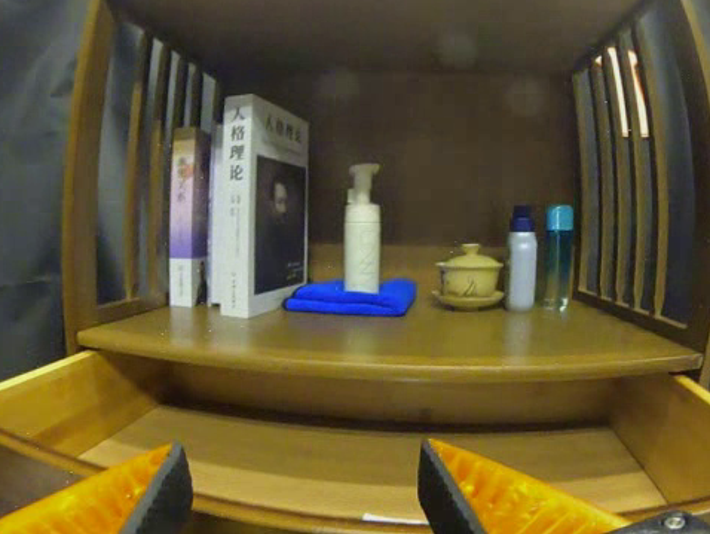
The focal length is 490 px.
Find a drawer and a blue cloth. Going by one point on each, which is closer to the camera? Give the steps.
Drawer: at (305, 519), depth ≈ 15.6 cm
Blue cloth: at (318, 296), depth ≈ 56.6 cm
Comparison: 15.6 < 56.6
Closer: drawer
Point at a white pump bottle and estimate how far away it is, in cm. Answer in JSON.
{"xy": [364, 214], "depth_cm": 59.5}
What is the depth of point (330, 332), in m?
0.456
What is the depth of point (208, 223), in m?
0.587
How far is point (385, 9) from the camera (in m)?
0.476
